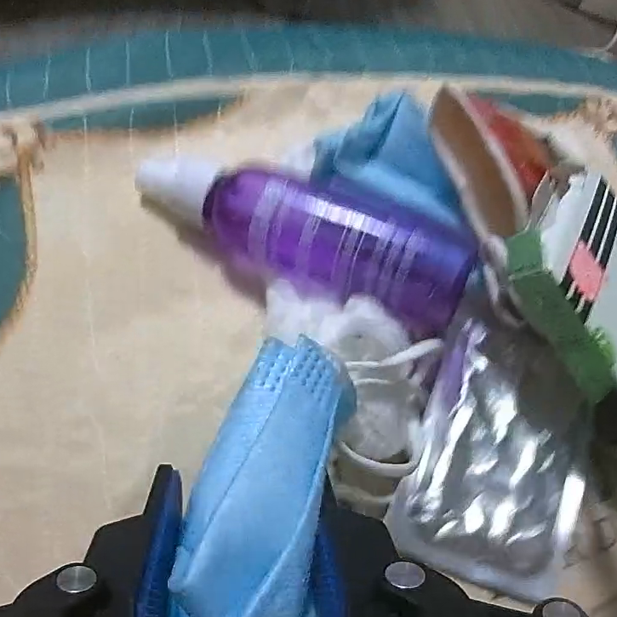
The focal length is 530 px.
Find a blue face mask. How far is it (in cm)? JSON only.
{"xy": [240, 614], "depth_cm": 7.8}
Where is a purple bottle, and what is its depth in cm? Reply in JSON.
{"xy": [339, 246], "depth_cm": 15.8}
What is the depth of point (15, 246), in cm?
18.6
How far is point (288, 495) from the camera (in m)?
0.091
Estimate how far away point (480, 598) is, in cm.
14.7
